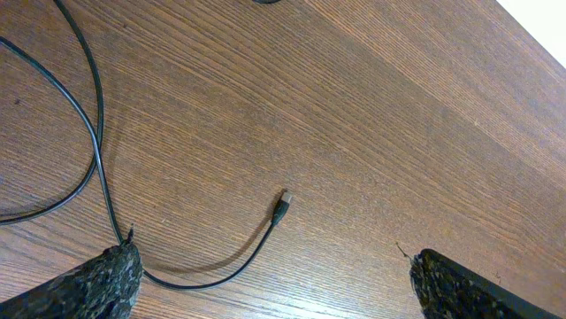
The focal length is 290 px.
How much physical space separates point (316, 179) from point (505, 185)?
0.878 feet

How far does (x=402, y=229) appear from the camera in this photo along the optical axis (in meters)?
0.306

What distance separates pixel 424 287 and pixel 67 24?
260 mm

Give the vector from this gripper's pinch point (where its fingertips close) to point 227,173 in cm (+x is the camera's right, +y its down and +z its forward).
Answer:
(-4.6, -2.3, 14.4)

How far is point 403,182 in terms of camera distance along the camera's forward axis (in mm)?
304

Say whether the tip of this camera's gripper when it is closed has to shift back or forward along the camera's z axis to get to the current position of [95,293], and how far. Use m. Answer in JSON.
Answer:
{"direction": "back", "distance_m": 0.023}

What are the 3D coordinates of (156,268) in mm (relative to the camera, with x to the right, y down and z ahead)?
(-100, 84, 223)

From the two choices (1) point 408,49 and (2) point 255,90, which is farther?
(1) point 408,49

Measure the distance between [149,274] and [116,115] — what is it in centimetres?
12.3

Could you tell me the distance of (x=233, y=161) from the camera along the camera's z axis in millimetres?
241

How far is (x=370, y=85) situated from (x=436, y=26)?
4.39 inches

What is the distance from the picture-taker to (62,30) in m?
0.197

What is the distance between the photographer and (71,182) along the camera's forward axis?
20.2cm

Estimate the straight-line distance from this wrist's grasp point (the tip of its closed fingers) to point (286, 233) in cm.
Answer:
16.8

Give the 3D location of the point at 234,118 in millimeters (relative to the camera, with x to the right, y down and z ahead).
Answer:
(-41, -35, 240)

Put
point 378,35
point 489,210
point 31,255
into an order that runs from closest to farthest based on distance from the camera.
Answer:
point 31,255 → point 378,35 → point 489,210

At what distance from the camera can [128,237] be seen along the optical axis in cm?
21.6

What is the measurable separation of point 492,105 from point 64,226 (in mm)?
449

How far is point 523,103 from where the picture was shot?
0.367m

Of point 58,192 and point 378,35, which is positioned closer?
point 58,192

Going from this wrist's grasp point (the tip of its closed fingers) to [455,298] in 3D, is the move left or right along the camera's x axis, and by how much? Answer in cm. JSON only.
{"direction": "right", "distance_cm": 4.8}

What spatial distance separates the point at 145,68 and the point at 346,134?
0.181 meters

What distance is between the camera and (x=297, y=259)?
10.41 inches

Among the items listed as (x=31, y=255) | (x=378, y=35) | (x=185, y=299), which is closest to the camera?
(x=31, y=255)

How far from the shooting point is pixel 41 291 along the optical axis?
2.46 inches

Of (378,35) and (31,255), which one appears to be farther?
(378,35)

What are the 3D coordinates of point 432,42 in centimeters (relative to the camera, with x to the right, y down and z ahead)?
(16.3, -12.8, 31.1)
